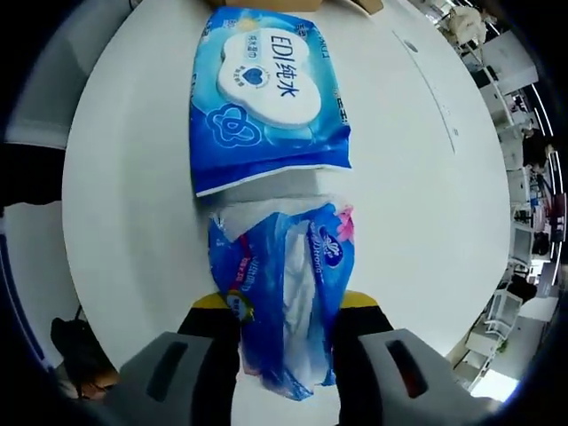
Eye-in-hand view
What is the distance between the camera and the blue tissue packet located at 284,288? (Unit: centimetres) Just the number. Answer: 7.1
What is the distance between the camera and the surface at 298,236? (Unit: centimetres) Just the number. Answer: 7.8
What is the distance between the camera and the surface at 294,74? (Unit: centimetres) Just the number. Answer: 11.0
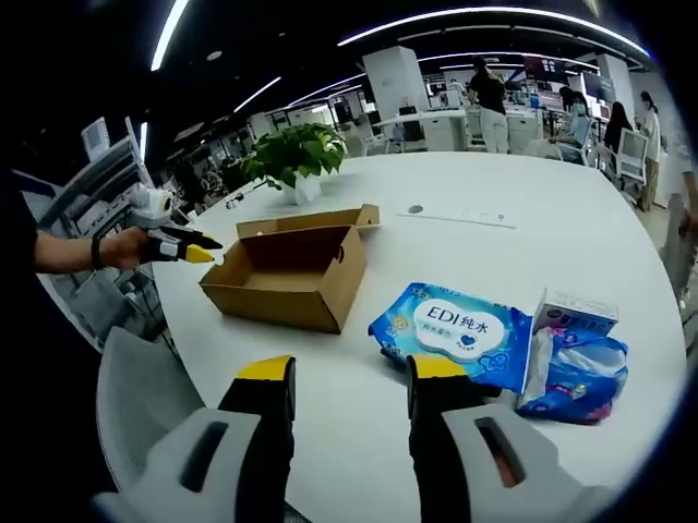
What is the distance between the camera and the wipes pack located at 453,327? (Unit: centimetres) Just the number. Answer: 22.8
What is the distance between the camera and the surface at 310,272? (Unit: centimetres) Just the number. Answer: 45.5
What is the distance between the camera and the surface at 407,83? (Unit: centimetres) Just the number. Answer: 407.3
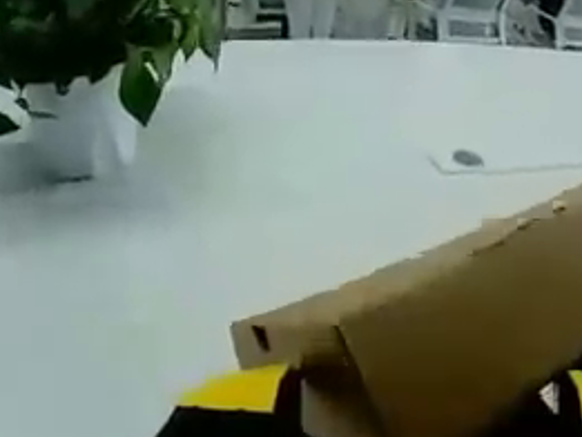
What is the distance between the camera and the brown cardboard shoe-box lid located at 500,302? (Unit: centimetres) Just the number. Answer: 11.1
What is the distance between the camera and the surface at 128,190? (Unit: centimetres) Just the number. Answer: 51.7
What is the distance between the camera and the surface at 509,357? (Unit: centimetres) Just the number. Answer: 10.3
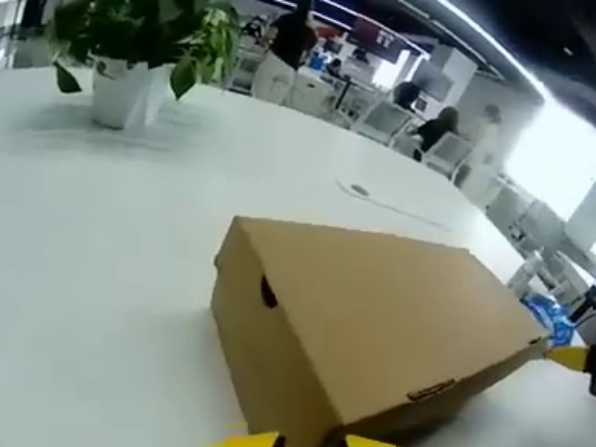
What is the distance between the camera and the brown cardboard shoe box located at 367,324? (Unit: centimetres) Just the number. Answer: 15.7
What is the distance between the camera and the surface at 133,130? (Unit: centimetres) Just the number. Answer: 51.6
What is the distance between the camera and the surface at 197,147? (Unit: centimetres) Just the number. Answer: 53.9
